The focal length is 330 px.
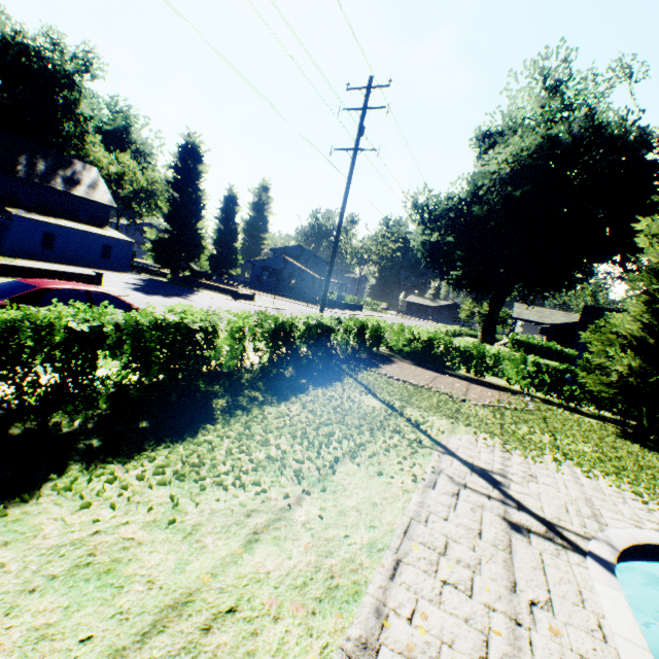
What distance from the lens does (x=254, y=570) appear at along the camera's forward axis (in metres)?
3.35

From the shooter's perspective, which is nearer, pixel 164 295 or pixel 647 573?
pixel 647 573

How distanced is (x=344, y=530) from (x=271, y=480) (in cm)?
130

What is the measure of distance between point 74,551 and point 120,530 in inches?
16.0

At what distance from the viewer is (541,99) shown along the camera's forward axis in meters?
23.5

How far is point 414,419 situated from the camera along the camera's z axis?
8.76 meters

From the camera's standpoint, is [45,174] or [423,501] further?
[45,174]

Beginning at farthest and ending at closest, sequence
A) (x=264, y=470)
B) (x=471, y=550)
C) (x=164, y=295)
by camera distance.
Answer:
(x=164, y=295) > (x=264, y=470) > (x=471, y=550)

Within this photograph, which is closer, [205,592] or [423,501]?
[205,592]

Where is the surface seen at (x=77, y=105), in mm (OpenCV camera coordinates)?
(-31565, -28080, 41312)

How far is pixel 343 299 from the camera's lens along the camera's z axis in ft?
240

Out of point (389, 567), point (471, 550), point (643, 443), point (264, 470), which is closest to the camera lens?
point (389, 567)

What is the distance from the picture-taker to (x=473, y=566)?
13.2 ft

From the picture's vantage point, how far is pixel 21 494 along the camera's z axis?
3.66m

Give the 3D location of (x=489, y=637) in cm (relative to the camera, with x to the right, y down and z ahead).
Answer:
(154, 297, 317)

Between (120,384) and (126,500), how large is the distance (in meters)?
2.63

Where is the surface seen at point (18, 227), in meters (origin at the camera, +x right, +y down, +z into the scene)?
(-26.25, -8.63, 27.77)

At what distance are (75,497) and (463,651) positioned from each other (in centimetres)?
432

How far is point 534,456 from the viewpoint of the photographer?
8.07 meters

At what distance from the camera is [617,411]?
14.9m

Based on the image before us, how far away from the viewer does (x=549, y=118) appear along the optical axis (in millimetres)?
23828

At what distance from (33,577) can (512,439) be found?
965 centimetres

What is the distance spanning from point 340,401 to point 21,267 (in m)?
18.7
